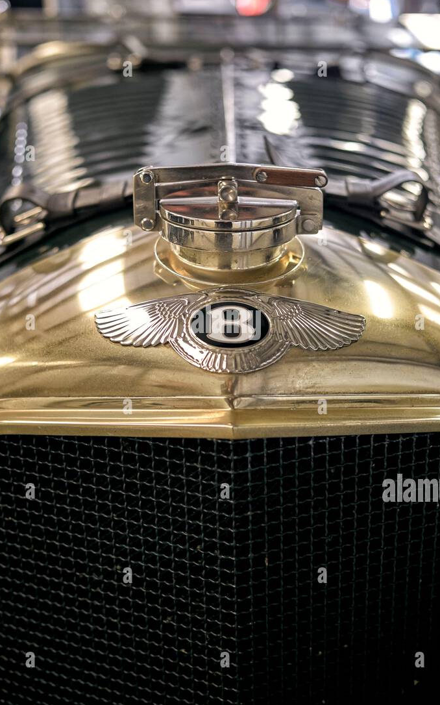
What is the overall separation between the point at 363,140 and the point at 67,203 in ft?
2.12

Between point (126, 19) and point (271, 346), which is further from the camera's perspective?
point (126, 19)

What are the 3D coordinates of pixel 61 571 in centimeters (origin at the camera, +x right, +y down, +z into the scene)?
(-22, 31, 129)

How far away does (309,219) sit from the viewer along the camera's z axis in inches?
48.0

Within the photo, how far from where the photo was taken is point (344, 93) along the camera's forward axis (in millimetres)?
1998

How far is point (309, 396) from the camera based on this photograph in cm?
113

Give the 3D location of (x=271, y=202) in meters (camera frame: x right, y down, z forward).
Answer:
(0.07, -0.19, 1.18)

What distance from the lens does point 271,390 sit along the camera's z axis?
1.13 meters

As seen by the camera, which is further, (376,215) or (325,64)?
(325,64)

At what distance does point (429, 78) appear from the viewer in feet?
7.45

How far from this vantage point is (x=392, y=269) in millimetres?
1295

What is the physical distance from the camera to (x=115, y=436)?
117 centimetres

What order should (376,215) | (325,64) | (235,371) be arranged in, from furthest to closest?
(325,64) > (376,215) > (235,371)

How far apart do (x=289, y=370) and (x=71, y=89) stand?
1.22m

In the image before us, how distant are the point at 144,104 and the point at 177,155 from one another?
38 centimetres

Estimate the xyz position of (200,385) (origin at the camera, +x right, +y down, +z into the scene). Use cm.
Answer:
(-2, 4, 113)

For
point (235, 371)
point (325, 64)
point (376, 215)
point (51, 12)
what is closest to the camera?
point (235, 371)

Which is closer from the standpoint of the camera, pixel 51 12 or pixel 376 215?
pixel 376 215

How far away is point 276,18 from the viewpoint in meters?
2.36

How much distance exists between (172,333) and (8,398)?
0.23 m

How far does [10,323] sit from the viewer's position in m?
1.24

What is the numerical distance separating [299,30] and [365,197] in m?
1.12

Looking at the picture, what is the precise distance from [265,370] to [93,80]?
47.9 inches
